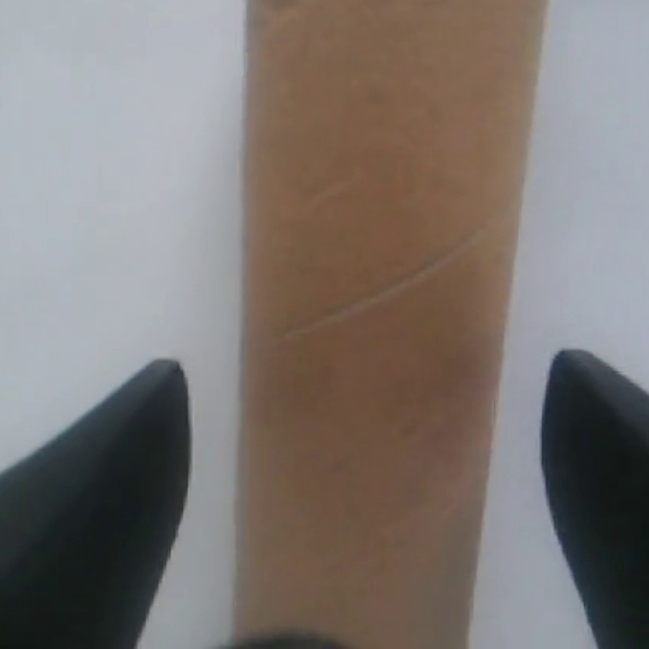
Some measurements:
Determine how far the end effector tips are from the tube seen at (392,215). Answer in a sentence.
The Euclidean distance from the gripper fingertips to the tube seen at (392,215) is 37 millimetres.
